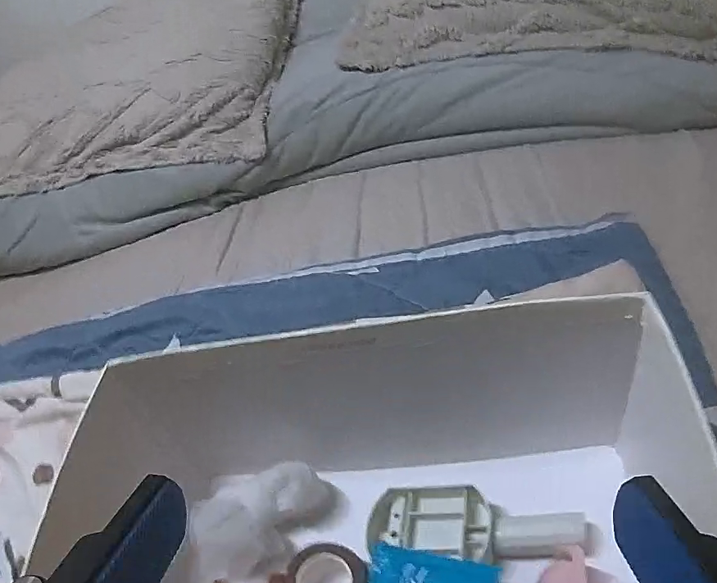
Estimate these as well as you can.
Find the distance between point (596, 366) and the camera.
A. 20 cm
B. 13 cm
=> A. 20 cm
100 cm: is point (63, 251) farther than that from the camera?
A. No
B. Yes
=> A. No
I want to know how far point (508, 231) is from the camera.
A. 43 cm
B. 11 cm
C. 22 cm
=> A. 43 cm
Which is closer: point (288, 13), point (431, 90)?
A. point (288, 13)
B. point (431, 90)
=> B. point (431, 90)
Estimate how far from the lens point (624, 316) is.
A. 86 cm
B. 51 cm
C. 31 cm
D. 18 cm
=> D. 18 cm
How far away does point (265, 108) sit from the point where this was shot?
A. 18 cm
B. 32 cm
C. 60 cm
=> C. 60 cm
